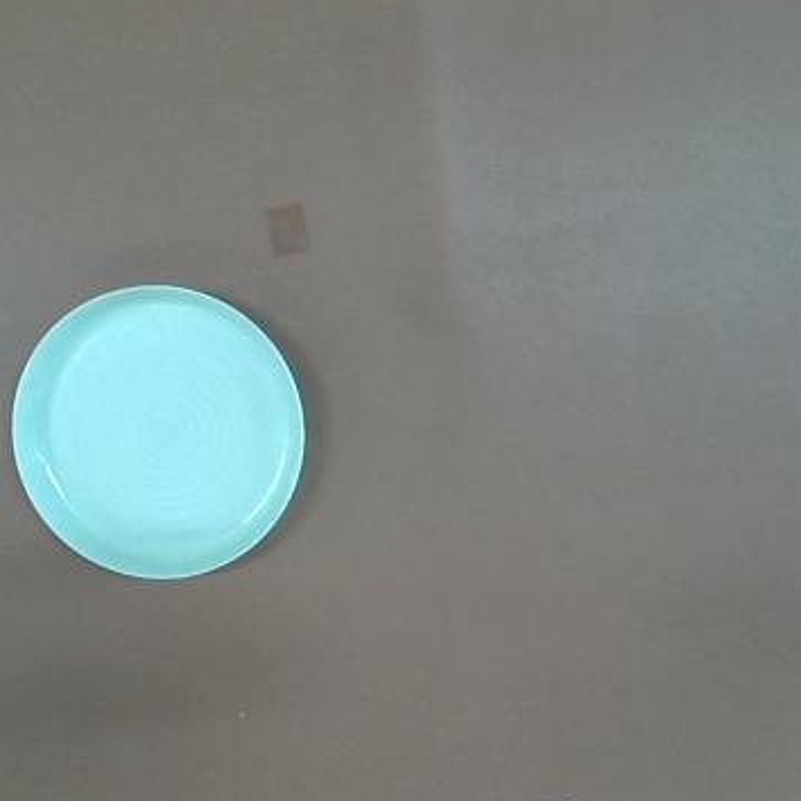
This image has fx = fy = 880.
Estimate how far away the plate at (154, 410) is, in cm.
56.1
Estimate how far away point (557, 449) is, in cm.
55.9
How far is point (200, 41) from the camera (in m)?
0.531
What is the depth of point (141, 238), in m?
0.548
